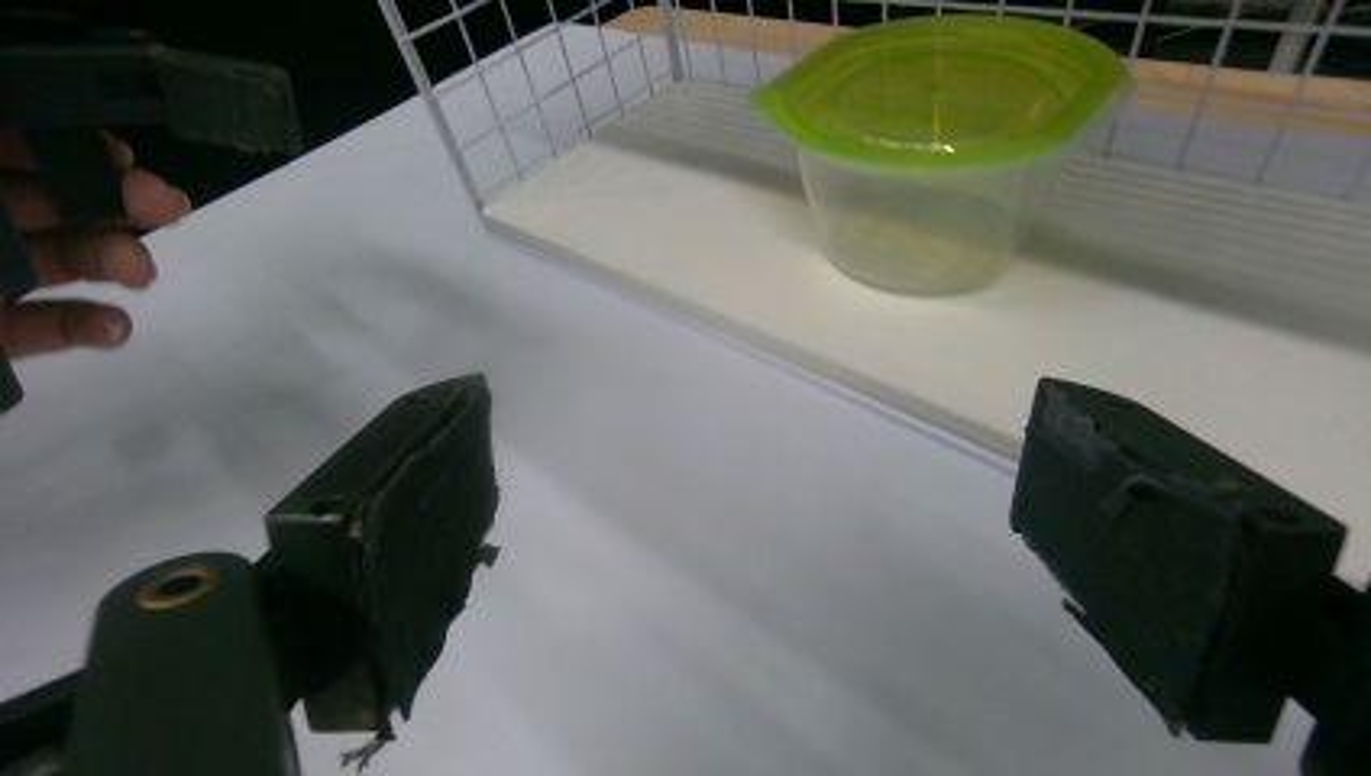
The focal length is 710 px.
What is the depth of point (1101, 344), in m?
0.218
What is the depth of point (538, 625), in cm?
20.1
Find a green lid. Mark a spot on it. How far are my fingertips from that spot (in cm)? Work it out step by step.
Where the fingertips would meet: at (739, 428), depth ≈ 11.2 cm
Green lid: at (936, 88), depth ≈ 25.1 cm
Forward = object depth − fingertip depth = 25.1 − 11.2 = 13.9 cm
Right of the fingertips ≈ 8.1 cm
Down from the fingertips ≈ -11.4 cm
Total distance = √(forward² + right² + down²) = √(13.9² + 8.1² + (-11.4)²) = 19.7 cm
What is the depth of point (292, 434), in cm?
27.9
